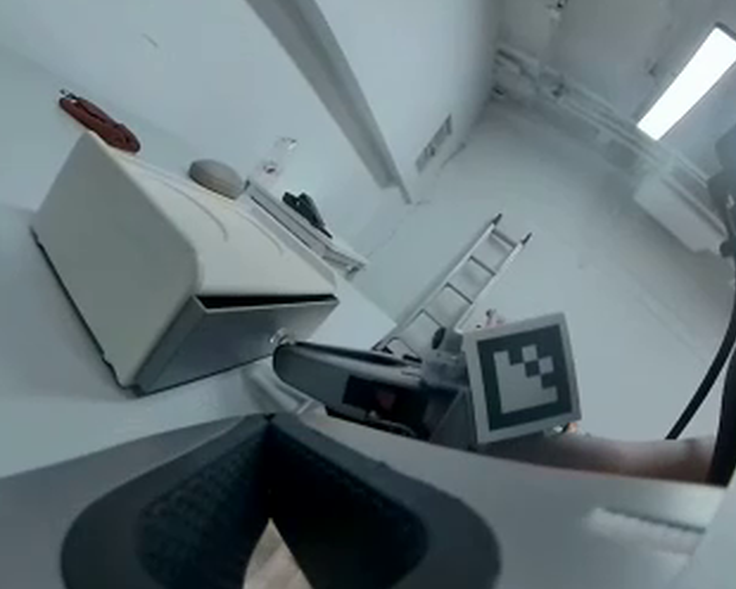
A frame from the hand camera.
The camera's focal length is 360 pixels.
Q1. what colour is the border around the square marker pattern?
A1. Black or dark grey

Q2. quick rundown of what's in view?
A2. A cream box-shaped container with a grey front, a ladder, a square black-and-white marker, a reddish-brown item, a ceiling light and dark gripper fingers.

Q3. Distance of point (464, 236) from the lens? [meters] Round it. Answer in JSON.
A3. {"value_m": 3.7}

Q4. Need the closer of the box seen at (157, 264) and point (302, 428) to the camera. Answer in JSON.
A4. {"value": "point (302, 428)"}

Q5. How far away does point (385, 165) sit from the point where this was shot? [meters] Round it. Answer in JSON.
A5. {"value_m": 2.7}

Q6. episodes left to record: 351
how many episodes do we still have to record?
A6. 351 episodes

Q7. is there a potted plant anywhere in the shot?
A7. No, none in view

Q8. What's the distance to point (487, 274) from the camera position? [meters] Round it. Answer in JSON.
A8. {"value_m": 3.6}

